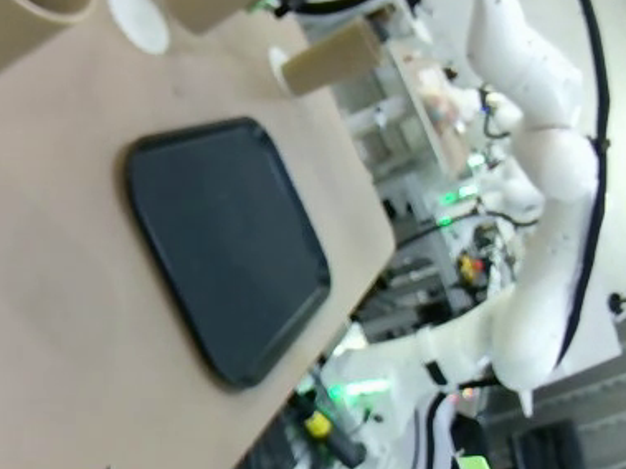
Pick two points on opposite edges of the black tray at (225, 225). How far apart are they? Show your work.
Actual size: about 26.7 cm
Opposite edges: (180, 130), (285, 349)
Size in pixels = sqrt((285 - 180)^2 + (349 - 130)^2) = 243 px
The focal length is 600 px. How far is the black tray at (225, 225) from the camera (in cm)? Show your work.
Depth = focal length * actual size / size in pixels = 600 * 26.7 / 243 = 65.9 cm
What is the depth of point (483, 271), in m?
2.532
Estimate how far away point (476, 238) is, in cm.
255.0
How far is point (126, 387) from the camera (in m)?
0.458
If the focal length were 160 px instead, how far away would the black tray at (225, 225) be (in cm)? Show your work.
Depth = focal length * actual size / size in pixels = 160 * 26.7 / 243 = 17.6 cm
